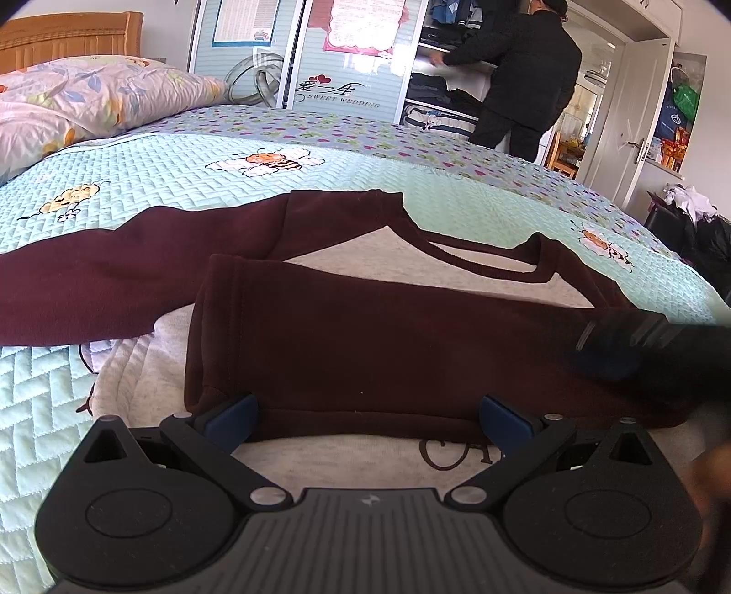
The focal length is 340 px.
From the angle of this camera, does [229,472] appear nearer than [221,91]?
Yes

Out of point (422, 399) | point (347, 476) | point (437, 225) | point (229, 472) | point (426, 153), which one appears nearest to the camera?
point (229, 472)

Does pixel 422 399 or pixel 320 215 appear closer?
pixel 422 399

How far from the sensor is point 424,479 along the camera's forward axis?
127 mm

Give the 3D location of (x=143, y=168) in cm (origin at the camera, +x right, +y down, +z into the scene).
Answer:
(-33.7, -22.0, 39.2)

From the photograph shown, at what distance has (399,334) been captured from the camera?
0.586 ft

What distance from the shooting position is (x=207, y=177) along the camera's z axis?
38.3 centimetres

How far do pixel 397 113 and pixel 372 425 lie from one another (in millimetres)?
2196

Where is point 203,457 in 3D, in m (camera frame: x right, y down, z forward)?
(-0.039, 0.034, 0.070)

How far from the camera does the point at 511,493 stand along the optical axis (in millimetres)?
61

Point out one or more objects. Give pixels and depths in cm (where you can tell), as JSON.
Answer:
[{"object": "white door", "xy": [640, 114]}, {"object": "floral pillow", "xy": [92, 92]}, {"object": "open wardrobe", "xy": [342, 69], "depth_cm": 171.8}, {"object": "wooden headboard", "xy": [69, 41]}, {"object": "mint quilted bedspread", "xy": [182, 182], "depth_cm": 35.6}]

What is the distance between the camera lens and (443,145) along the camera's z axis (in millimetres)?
958

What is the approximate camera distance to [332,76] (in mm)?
1746

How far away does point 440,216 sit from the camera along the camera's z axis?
396 mm

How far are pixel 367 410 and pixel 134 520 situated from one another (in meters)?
0.11

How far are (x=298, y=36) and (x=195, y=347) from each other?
2298 mm

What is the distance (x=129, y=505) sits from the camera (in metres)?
0.05

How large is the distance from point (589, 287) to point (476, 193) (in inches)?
11.79
